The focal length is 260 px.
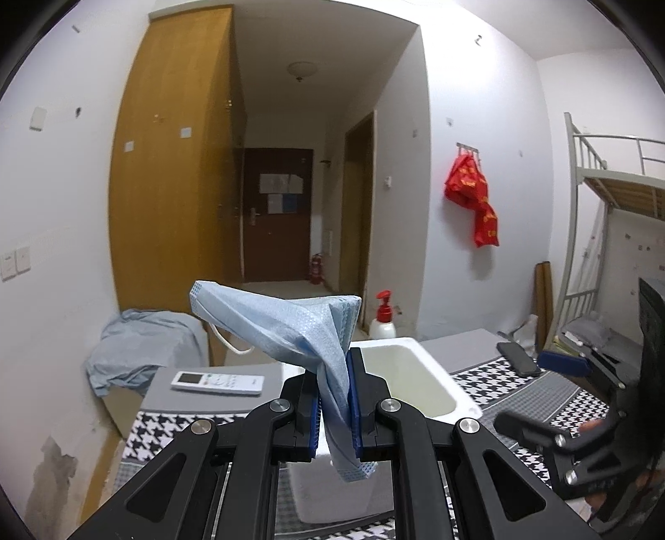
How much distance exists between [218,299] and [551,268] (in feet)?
9.128

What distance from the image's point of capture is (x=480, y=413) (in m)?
0.182

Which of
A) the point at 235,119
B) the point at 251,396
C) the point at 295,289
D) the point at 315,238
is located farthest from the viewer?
the point at 315,238

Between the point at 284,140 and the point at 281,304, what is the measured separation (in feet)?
13.175

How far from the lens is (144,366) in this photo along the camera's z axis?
793 mm

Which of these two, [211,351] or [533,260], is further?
[533,260]

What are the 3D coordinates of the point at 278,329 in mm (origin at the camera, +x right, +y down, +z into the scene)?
(-20, 21, 90)

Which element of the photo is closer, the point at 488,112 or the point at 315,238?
the point at 488,112

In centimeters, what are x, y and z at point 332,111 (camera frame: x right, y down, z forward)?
(0.0, -231.5, 324.9)

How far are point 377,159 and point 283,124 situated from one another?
221.5 centimetres

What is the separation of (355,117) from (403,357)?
109.13 inches

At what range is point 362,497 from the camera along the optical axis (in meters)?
0.175

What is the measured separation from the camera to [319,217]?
12.837ft

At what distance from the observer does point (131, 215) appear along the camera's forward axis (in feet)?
3.518

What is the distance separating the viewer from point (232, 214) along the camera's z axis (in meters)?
2.579

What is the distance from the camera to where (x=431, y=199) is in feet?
4.562

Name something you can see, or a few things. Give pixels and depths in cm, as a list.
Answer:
- blue face mask (290, 328): 9.0 cm

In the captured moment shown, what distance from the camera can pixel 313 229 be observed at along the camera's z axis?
12.895ft
